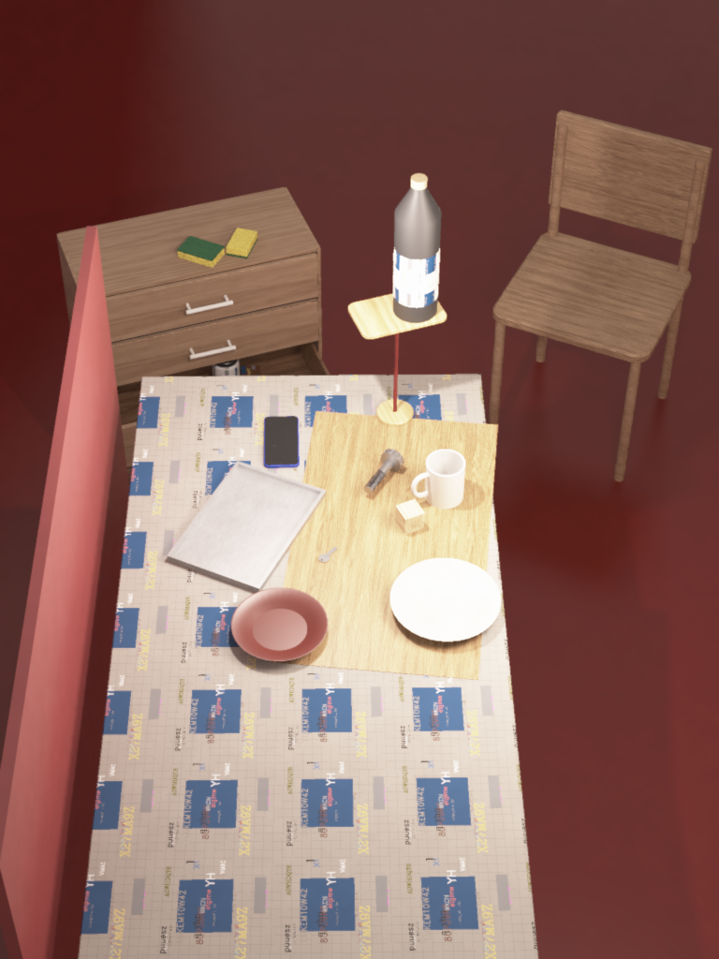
The camera's distance to the plate near column 279, row 624 comes out to 3.25 meters.
The tray near column 247, row 526 lies at roughly 3.43 meters from the camera.
From the viewpoint of this photo, the bolt near column 388, row 464 is 3.51 meters away.
Taking depth into account, the block near column 409, row 517 and the plate near column 279, row 624 are 0.34 meters apart.
Of point column 375, row 762 and point column 238, row 494, the shallower in depth is point column 375, row 762.
Point column 279, row 503 has a depth from the camera of 3.47 meters.
